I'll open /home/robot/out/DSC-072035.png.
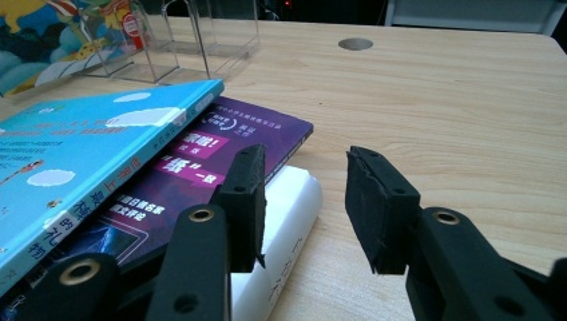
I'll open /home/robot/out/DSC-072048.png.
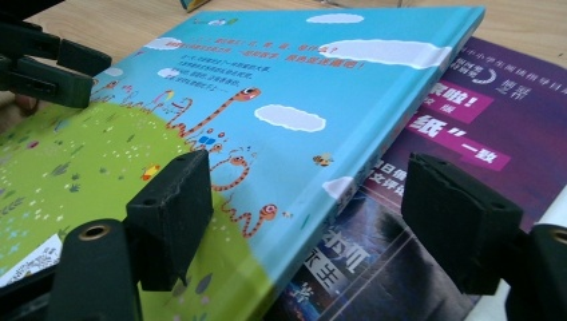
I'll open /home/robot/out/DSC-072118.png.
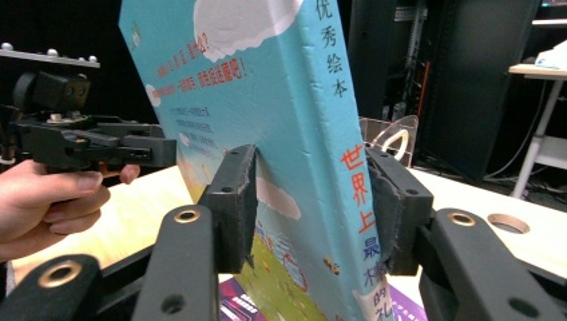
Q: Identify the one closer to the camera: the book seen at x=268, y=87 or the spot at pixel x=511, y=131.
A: book seen at x=268, y=87
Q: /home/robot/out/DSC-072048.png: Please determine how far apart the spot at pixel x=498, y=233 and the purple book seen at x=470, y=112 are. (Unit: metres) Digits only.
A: 0.092
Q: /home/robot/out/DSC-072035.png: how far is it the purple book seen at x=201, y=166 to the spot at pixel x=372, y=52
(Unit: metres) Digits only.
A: 0.321
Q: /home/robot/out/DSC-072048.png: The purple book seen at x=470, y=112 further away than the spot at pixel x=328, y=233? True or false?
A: true
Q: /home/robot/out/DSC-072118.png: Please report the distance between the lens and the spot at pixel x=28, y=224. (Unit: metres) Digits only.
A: 0.225
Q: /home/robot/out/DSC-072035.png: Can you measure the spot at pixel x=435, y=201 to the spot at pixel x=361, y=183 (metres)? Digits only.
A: 0.136
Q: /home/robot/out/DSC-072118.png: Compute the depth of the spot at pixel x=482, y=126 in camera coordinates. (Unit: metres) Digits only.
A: 1.494
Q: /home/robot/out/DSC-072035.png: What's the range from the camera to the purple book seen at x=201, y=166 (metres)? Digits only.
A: 0.173
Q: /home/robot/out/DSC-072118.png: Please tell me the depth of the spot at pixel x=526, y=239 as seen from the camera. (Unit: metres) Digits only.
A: 0.382
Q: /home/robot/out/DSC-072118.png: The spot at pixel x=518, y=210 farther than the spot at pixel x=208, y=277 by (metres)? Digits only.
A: 0.389
